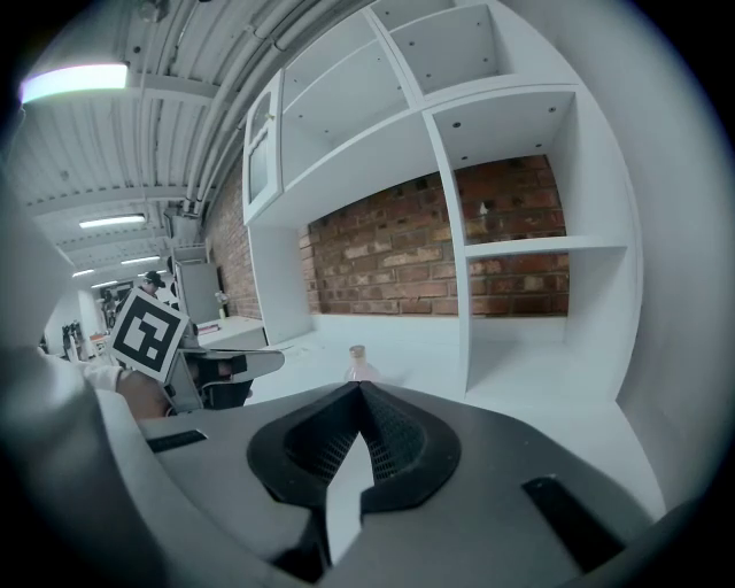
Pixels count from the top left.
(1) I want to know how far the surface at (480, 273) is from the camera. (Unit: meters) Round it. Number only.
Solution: 0.46
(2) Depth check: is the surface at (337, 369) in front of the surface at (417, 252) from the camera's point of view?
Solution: Yes
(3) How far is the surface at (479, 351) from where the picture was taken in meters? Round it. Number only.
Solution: 0.37
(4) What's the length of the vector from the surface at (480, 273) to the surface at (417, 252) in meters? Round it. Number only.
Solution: 0.21
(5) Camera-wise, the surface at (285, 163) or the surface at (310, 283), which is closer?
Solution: surface at (285, 163)
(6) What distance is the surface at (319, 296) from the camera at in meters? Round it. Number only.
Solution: 0.88
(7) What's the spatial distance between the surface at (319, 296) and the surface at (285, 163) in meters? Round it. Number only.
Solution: 0.61
